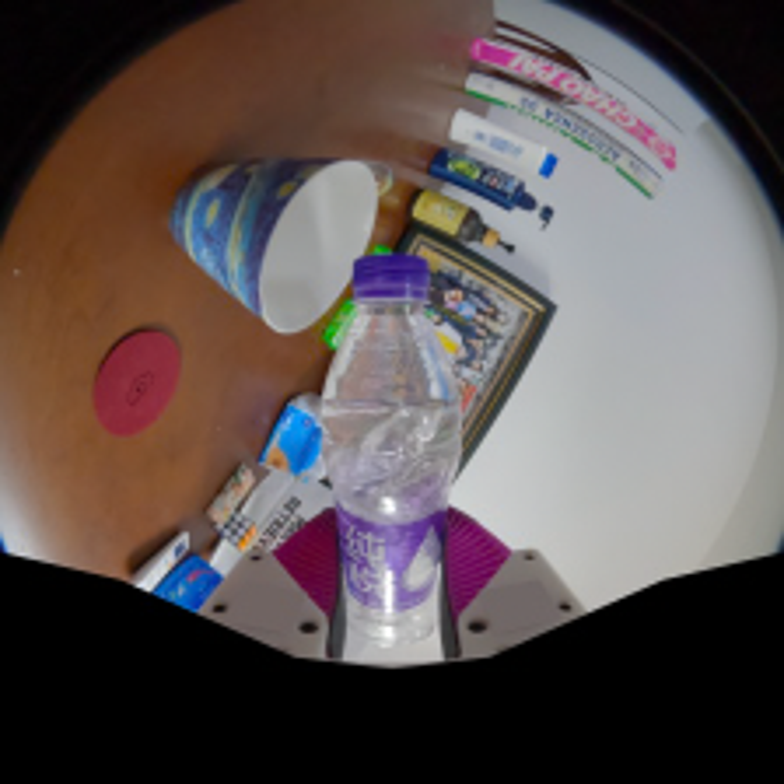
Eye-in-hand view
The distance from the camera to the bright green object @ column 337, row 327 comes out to 47.6 centimeters.
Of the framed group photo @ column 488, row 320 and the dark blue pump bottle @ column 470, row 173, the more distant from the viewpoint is the framed group photo.
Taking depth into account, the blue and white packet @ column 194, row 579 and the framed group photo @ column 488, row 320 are 70.9 centimeters apart.
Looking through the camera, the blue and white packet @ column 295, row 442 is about 49.6 centimeters away.
